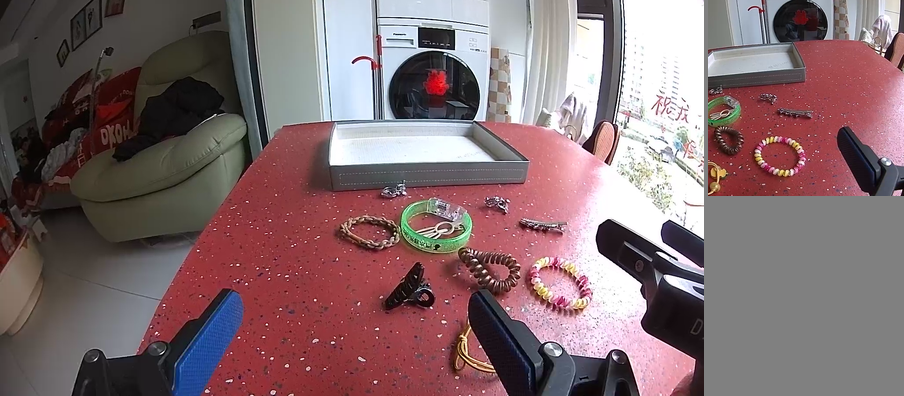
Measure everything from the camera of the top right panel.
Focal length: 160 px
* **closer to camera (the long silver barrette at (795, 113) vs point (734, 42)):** The long silver barrette at (795, 113).
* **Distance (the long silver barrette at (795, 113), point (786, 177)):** 119 millimeters.
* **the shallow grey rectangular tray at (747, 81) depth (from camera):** 336 millimeters.
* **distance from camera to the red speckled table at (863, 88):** 354 millimeters.
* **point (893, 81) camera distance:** 384 millimeters.
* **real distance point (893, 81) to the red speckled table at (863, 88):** 112 millimeters.
